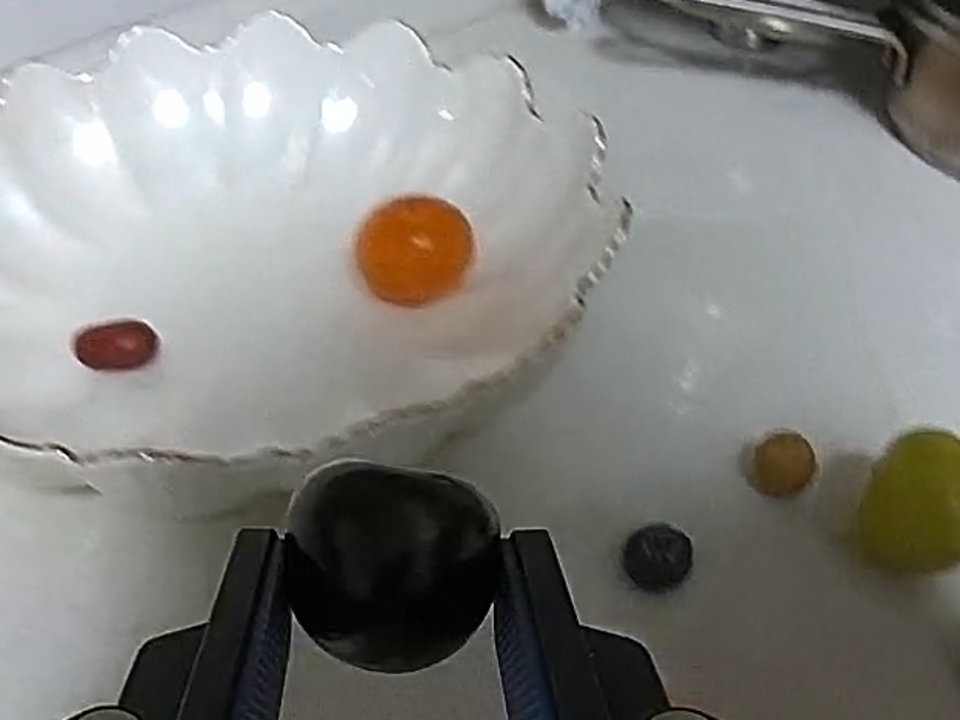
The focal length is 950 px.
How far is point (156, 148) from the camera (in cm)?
43.0
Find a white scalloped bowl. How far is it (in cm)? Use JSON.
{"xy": [33, 256], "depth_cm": 38.5}
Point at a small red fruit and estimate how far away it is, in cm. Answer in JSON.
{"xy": [116, 346], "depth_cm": 33.5}
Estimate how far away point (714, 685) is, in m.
0.251
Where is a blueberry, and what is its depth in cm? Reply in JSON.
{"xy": [659, 556], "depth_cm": 27.3}
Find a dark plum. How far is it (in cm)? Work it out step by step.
Position in the image: (393, 566)
Edges: (288, 567), (503, 567)
Size in the image = 503 - 288 = 215 px
Physical size: about 2.7 cm
Depth = focal length * physical size / size in the image = 950 * 2.7 / 215 = 11.9 cm
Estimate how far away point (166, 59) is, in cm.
43.5
